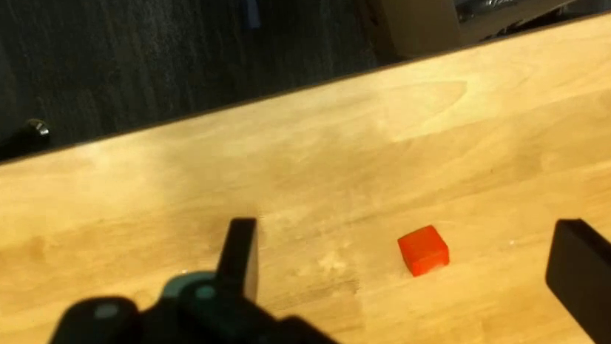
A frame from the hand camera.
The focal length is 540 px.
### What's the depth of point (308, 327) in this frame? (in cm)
Estimated at 9.5 centimeters.

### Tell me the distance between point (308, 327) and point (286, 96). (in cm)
Best guess: 44.9 centimeters.

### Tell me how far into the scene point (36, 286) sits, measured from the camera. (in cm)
54.2 centimeters or so.

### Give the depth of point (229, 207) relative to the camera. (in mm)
I'd estimate 552 millimeters.

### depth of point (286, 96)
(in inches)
About 20.9 inches.

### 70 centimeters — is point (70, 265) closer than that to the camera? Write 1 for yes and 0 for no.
1

